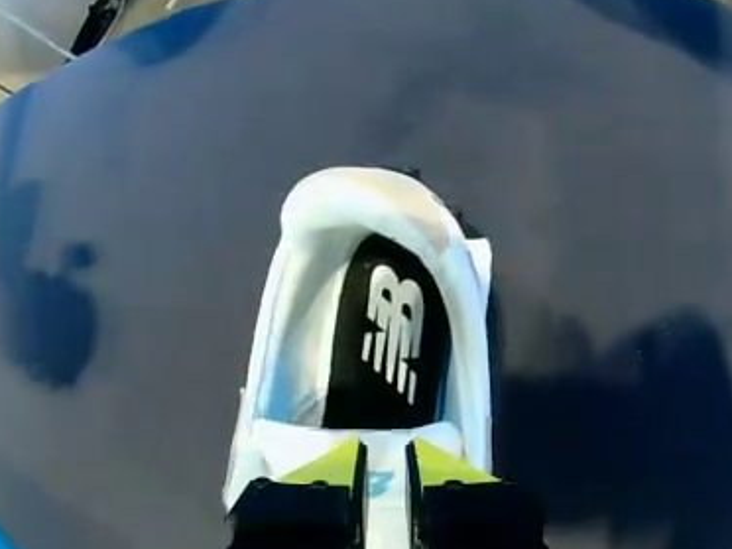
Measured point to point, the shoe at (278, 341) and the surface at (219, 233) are 5.7 in apart.
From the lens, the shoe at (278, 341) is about 6.1 in away.
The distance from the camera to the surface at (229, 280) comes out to 10.3 in.
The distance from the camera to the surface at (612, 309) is 7.9 in.
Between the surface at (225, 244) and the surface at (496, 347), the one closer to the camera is the surface at (496, 347).
